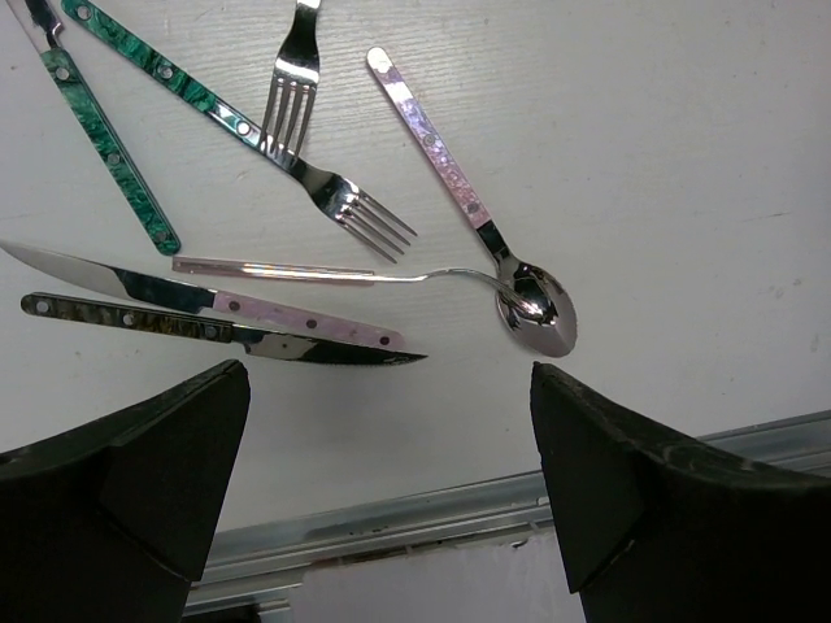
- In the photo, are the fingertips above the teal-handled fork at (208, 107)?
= No
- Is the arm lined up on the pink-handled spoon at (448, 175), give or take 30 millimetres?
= No
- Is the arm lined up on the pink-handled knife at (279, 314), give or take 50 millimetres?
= No
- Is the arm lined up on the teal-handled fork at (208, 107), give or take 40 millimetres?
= No
